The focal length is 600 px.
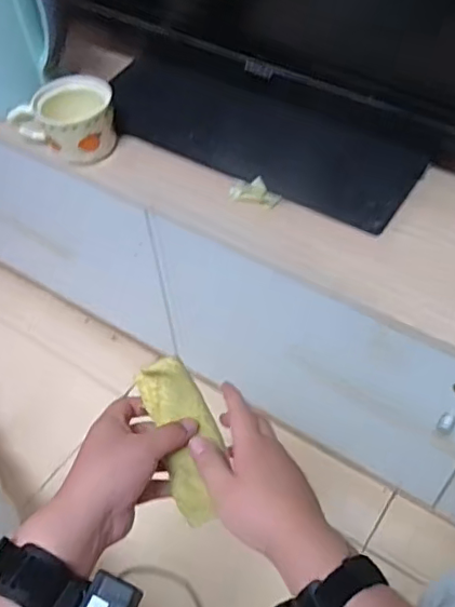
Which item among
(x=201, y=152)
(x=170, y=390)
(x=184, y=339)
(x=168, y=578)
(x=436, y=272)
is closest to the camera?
(x=170, y=390)

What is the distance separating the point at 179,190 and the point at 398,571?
68.8cm

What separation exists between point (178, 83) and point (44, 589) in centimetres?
78.2

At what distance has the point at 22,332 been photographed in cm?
129.7

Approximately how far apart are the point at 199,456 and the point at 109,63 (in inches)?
30.94

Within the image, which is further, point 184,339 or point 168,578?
point 184,339

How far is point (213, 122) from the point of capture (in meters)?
0.888

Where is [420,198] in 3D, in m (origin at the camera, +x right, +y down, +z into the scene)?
(0.249, -0.135, 0.772)

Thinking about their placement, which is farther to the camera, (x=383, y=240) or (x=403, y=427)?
(x=403, y=427)

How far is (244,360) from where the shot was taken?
1.055 meters

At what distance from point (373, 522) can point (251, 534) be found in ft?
2.077

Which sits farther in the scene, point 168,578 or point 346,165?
point 168,578

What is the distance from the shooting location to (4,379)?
1.262m

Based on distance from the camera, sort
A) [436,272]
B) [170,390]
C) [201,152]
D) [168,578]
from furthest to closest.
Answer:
[168,578]
[201,152]
[436,272]
[170,390]

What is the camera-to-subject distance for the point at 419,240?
737 mm

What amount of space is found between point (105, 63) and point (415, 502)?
896 millimetres

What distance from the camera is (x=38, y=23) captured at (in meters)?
0.834

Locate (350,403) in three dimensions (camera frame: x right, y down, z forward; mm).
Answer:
(204, 165, 982)

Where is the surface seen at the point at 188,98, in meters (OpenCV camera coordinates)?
(-0.058, -0.310, 0.929)

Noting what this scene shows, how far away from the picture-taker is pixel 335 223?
2.493 ft

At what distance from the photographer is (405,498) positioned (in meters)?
0.976

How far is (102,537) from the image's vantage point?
436mm

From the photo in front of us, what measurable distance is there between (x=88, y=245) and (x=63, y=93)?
1.326 feet
